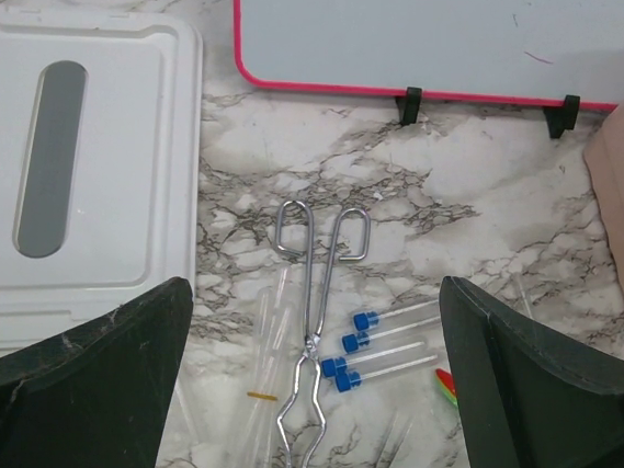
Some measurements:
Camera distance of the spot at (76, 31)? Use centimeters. 41.9 centimetres.
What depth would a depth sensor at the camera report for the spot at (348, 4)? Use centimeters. 38.2 centimetres.
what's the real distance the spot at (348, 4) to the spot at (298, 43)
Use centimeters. 5.1 centimetres.
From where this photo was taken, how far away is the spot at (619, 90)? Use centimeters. 41.7 centimetres.
